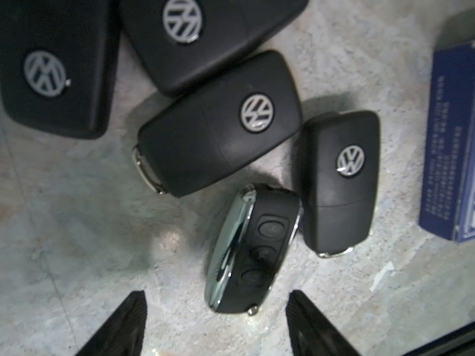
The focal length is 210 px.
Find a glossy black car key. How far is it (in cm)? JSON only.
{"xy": [338, 143], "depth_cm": 8.7}
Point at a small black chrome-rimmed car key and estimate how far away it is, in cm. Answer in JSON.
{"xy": [264, 215], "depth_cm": 9.0}
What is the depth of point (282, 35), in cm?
8.6
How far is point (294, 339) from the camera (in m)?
0.086
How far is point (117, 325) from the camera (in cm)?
7.2
